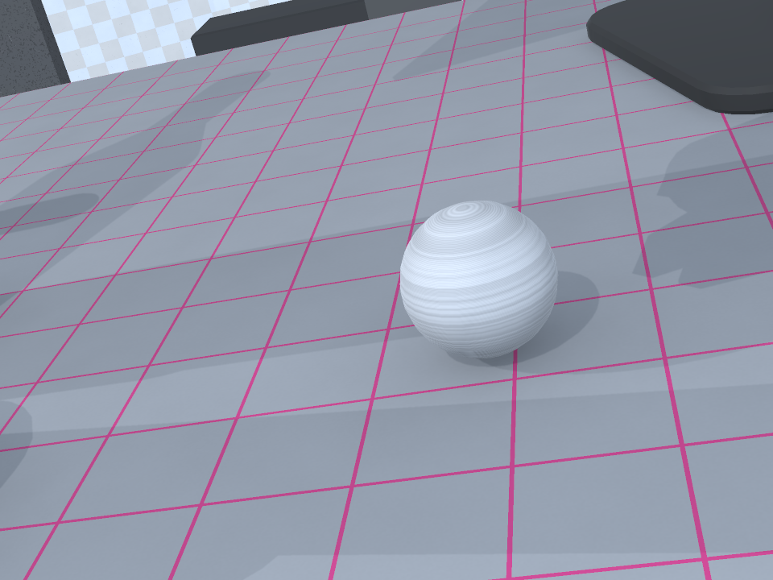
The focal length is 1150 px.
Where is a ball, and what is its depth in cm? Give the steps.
Pixel: (478, 279)
Opposite edges: (479, 200), (479, 358)
Size in pixels = 358 - 200 = 158 px
Actual size: about 3.9 cm
Depth = focal length * actual size / size in pixels = 1150 * 3.9 / 158 = 28.4 cm
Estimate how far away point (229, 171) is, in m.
0.483
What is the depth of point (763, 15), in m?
0.470
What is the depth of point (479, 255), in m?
0.270
